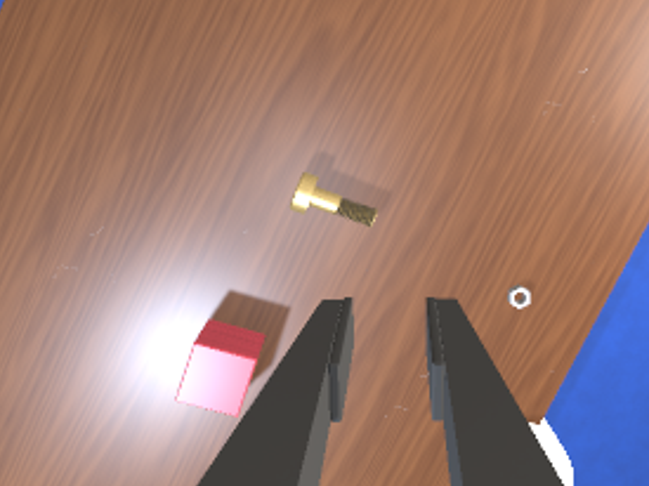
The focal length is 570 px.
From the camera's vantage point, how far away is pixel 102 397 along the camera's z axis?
501 millimetres

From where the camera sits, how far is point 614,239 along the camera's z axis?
1.487 ft

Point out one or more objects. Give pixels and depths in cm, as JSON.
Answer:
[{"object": "cube", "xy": [220, 366], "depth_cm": 44.1}, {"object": "bolt", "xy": [329, 201], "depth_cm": 43.2}, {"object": "nut", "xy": [522, 300], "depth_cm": 46.5}]

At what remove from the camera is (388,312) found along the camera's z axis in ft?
1.561

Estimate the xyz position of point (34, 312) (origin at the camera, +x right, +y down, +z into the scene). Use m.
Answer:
(-0.215, 0.049, 0.486)

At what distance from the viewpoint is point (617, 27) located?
41.1 cm

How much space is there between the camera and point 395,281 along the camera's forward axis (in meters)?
0.469

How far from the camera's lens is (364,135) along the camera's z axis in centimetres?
44.1

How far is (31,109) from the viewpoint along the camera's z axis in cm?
44.8

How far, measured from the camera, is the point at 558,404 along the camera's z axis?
1431 millimetres
